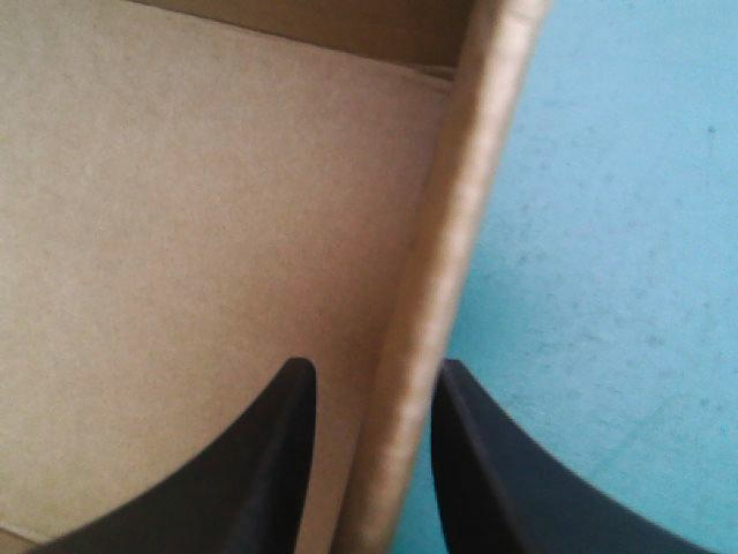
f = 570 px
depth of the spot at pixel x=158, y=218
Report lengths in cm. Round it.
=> 19 centimeters, roughly.
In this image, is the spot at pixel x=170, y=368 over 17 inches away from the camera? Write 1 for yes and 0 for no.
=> 0
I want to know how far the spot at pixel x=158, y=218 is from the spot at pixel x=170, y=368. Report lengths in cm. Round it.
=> I get 5 centimeters.
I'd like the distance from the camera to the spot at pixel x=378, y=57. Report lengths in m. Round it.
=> Around 0.18 meters.
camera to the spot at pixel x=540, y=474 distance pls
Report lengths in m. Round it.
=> Approximately 0.08 meters.
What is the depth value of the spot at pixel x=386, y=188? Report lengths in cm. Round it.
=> About 18 centimeters from the camera.
